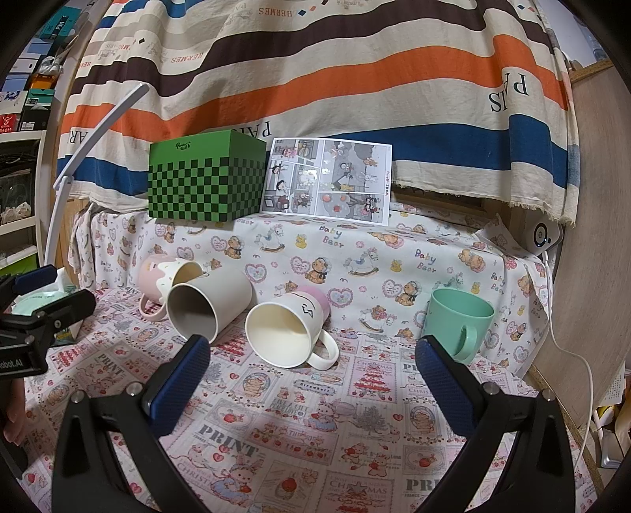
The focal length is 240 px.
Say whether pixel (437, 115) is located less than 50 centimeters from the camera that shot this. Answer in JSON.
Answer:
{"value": true}
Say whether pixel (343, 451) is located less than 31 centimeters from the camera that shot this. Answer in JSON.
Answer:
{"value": true}
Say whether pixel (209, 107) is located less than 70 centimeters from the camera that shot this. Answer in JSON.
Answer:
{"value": true}
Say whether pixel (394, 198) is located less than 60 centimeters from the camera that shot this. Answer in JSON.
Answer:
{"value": true}
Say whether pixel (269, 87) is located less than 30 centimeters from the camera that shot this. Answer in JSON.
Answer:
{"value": false}
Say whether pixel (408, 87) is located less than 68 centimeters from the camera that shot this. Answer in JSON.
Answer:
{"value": true}
